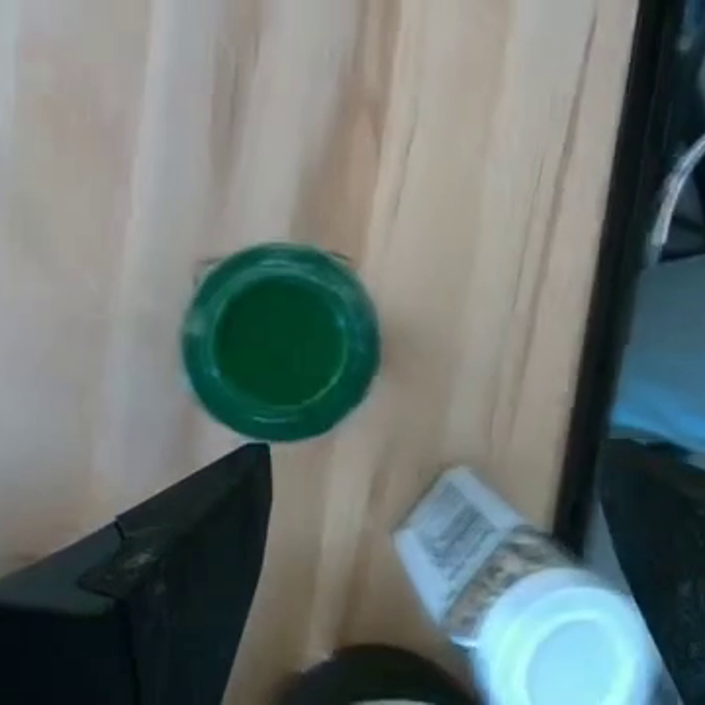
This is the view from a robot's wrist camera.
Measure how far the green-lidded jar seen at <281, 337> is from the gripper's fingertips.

about 5.7 centimeters

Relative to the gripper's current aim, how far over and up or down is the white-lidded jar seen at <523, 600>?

right 3.2 centimeters; down 6.4 centimeters

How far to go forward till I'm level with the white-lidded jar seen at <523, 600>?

about 4.2 centimeters

